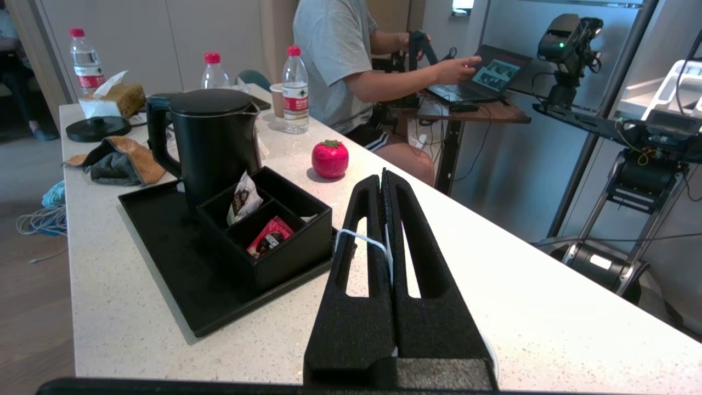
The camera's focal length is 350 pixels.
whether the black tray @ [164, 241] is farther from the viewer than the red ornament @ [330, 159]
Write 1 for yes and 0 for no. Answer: 0
